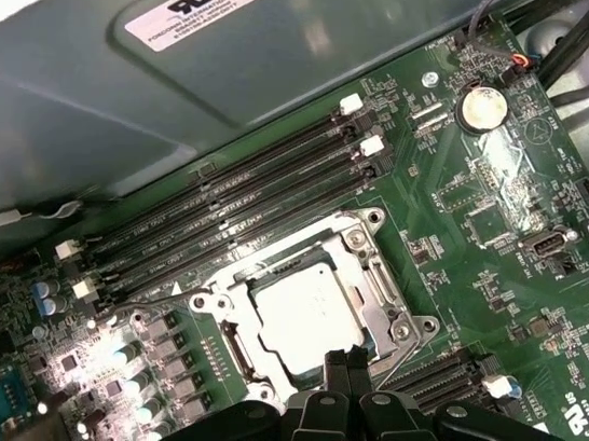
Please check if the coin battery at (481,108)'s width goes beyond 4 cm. no
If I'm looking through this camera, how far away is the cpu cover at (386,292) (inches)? 7.6 in
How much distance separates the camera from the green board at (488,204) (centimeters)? 19.6 cm
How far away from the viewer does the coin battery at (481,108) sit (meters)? 0.193 m
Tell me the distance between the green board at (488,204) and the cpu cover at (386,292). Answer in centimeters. 6.2 cm
